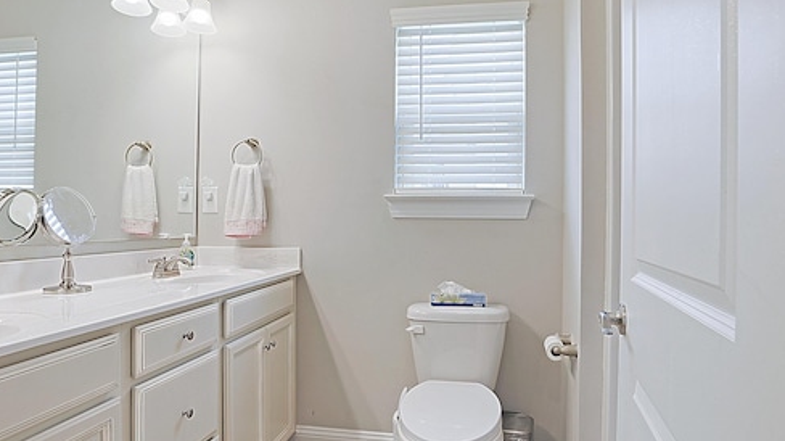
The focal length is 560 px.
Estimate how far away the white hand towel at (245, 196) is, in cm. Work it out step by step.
Edge pixels: (244, 163), (244, 238)
Actual size ≈ 33.3 cm
Size in pixels = 238 - 163 = 75 px
Depth = focal length × actual size / size in pixels = 560 × 33.3 / 75 = 248.6 cm
